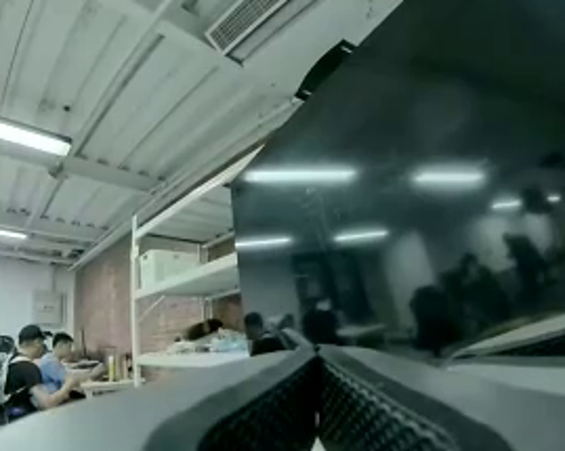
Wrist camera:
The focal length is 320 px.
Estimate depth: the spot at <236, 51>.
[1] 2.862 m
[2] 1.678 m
2
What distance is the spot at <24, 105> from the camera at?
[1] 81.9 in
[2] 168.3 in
1
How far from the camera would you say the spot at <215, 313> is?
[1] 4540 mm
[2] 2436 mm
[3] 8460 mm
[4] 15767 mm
2
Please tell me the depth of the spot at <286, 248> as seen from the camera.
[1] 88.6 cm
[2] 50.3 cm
1
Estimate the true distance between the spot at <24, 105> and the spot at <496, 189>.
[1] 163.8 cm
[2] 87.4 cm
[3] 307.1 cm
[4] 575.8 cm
3
